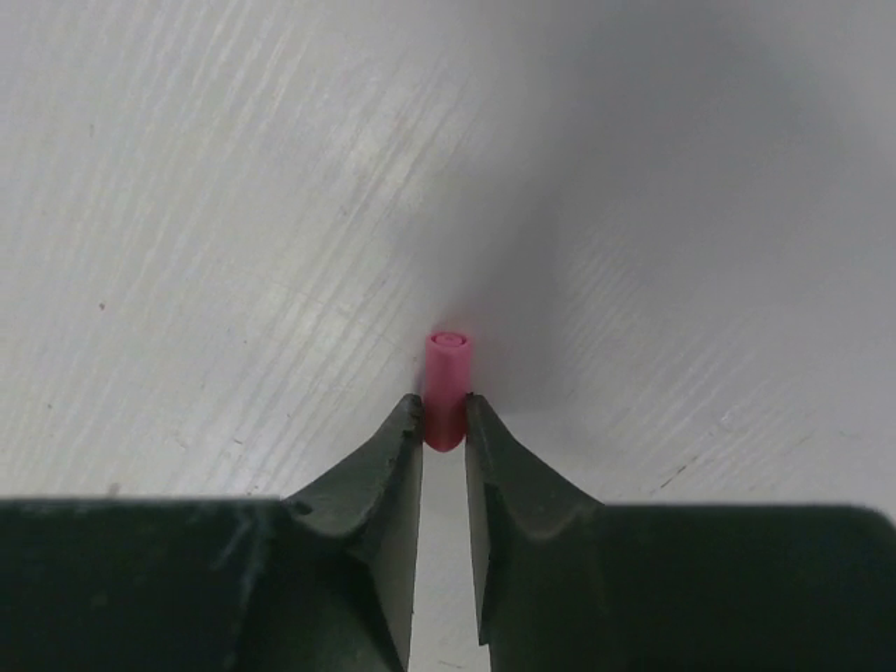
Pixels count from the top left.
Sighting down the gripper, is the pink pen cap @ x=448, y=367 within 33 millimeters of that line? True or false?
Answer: true
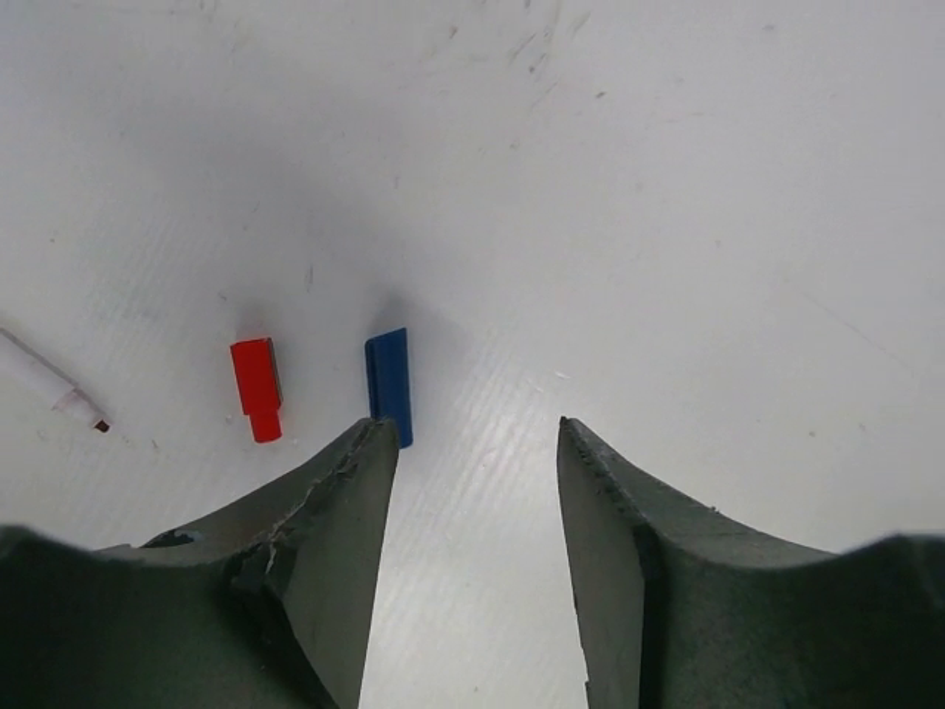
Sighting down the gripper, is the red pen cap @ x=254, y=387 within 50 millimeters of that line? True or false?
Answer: false
